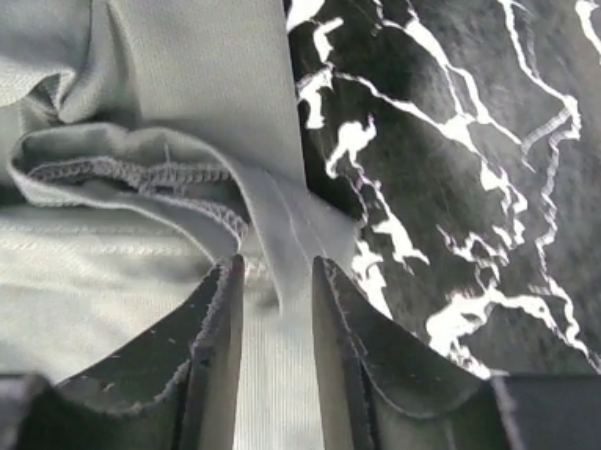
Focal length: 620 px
The point at (x=520, y=328) is at a depth of 22.7 cm.
Along the camera's viewing axis, the point at (x=47, y=156) is 19.9 cm out.
The distance from the camera to the point at (x=361, y=21) is 19.0 cm.
The real-world distance between the point at (x=47, y=156) and the point at (x=72, y=27) is approximately 4.3 cm.
The point at (x=189, y=177) has a depth from the camera of 19.6 cm.
